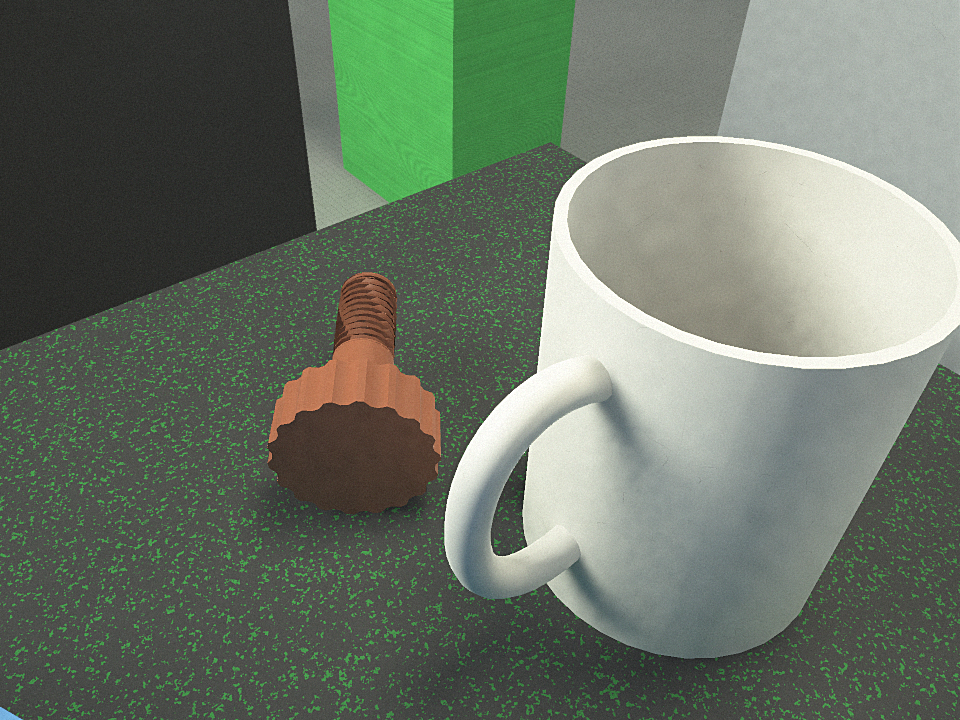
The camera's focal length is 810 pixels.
Which is at a greater distance from the camera, the mug at (696, 426) or the bolt at (357, 415)?
a. the bolt
b. the mug
a
How do the spot at pixel (464, 525) and the spot at pixel (819, 572) compare, which is closer to the camera?
a. the spot at pixel (464, 525)
b. the spot at pixel (819, 572)
a
Please tell me the depth of the spot at pixel (886, 435) as seen from the camera.
a. 2 centimeters
b. 4 centimeters
c. 16 centimeters
d. 8 centimeters
c
Which lies at the greater depth: the spot at pixel (625, 516) or the spot at pixel (793, 365)?
a. the spot at pixel (793, 365)
b. the spot at pixel (625, 516)
b
the depth at the spot at pixel (779, 205)?
a. 21 centimeters
b. 60 centimeters
c. 102 centimeters
d. 36 centimeters
a
Depth estimate for the spot at pixel (31, 500), please.
a. 24 centimeters
b. 39 centimeters
c. 63 centimeters
d. 15 centimeters
a
